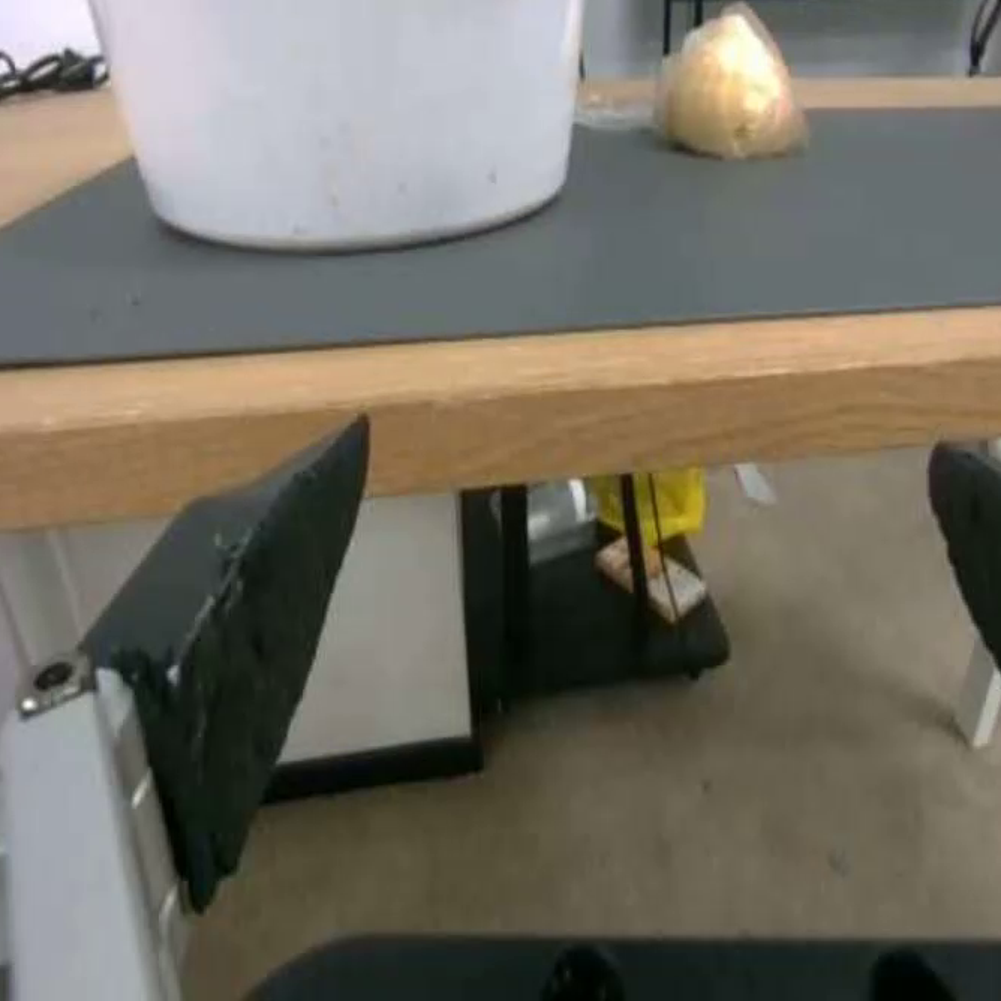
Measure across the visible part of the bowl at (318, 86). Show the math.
Actual size: about 18.9 cm
Opposite edges: (113, 86), (577, 86)
Size in pixels = 577 - 113 = 464 px
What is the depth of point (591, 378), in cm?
22.0
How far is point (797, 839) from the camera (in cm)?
105.0
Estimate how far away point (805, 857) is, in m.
1.026
